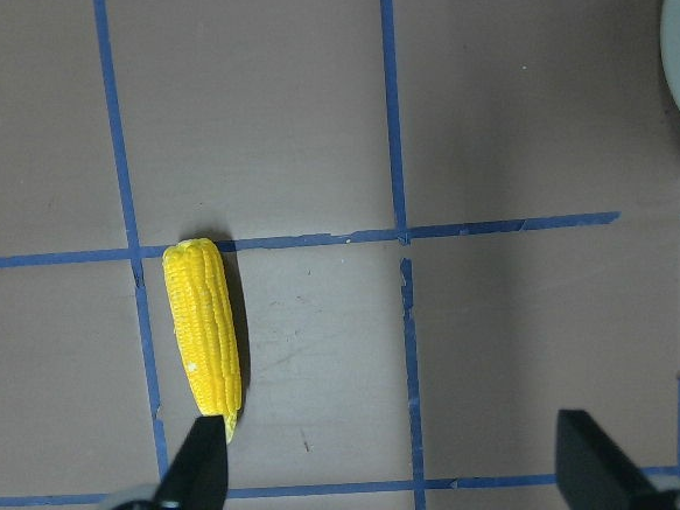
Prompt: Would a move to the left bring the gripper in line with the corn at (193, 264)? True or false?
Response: true

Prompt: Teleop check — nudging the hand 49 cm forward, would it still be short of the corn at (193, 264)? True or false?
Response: false

